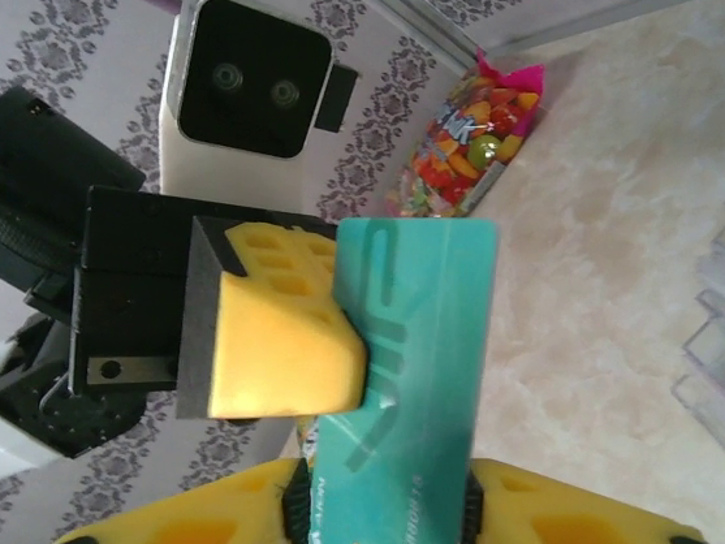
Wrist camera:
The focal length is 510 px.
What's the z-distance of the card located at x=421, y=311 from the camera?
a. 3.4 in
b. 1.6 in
a
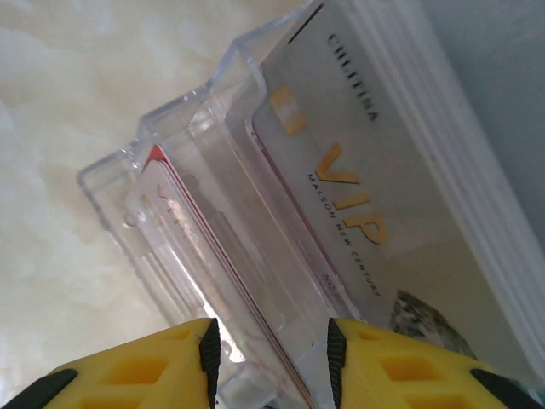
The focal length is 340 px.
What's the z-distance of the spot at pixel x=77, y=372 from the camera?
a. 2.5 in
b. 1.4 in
a
